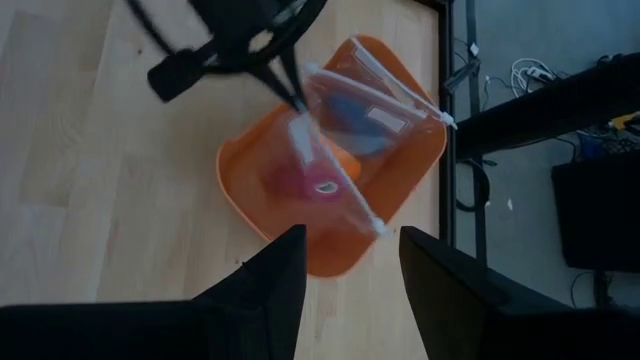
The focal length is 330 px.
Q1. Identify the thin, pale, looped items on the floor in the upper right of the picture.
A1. They are white cables lying on the floor.

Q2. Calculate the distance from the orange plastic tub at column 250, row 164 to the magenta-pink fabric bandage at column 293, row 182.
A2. 6 centimetres

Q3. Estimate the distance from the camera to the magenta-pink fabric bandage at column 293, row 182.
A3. 41 centimetres

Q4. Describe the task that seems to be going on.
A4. Clear bags with colourful items inside are being handled in or over an orange tub.

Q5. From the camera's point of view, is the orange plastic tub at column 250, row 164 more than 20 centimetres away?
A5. yes

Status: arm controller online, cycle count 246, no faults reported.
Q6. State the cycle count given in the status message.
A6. The cycle count is 246.

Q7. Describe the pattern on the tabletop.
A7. Pale wood grain in planks

